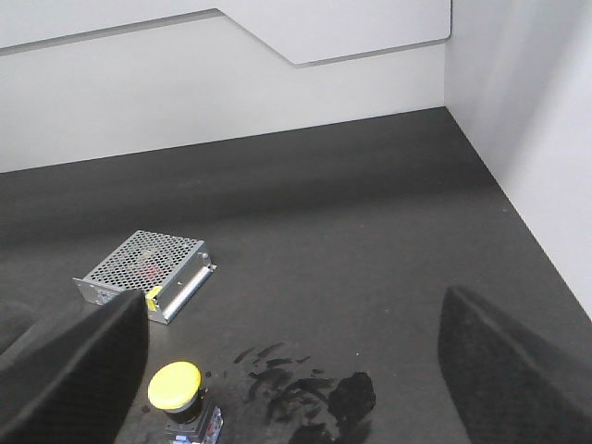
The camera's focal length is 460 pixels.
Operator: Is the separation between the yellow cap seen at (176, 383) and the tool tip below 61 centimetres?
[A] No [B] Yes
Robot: [B]
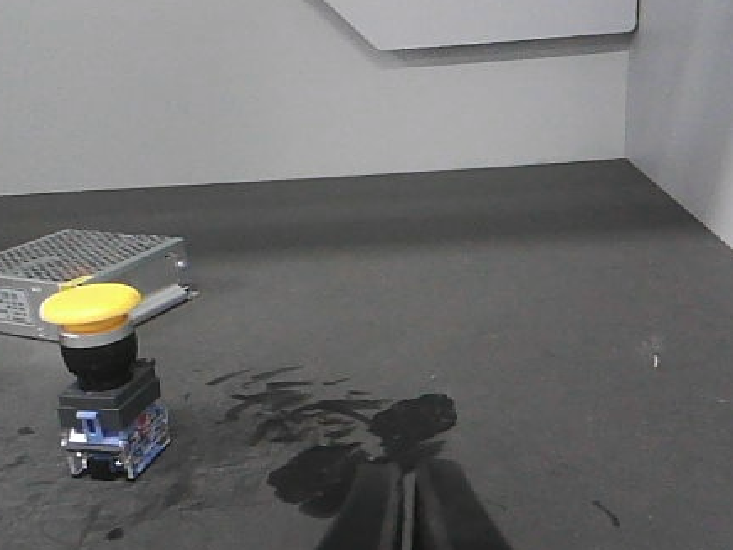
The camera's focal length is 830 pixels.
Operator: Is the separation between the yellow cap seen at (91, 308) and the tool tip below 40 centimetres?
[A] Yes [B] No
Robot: [A]
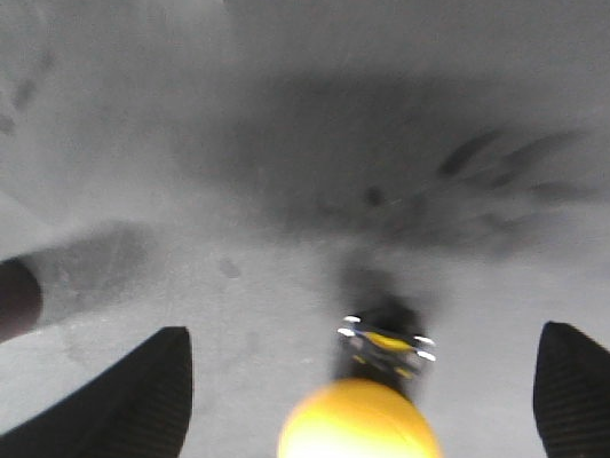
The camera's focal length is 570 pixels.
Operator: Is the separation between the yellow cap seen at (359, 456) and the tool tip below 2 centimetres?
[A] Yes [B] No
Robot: [B]
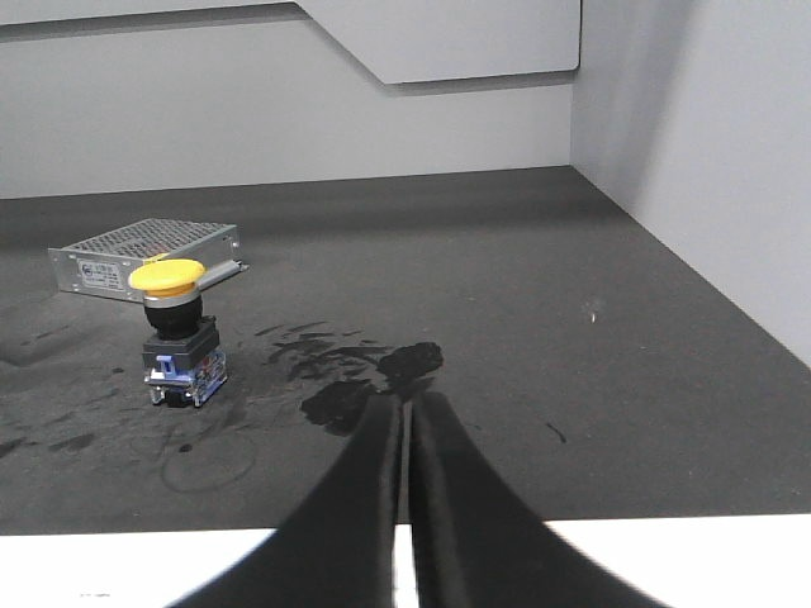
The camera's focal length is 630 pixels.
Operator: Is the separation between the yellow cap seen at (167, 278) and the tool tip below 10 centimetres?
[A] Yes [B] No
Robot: [B]
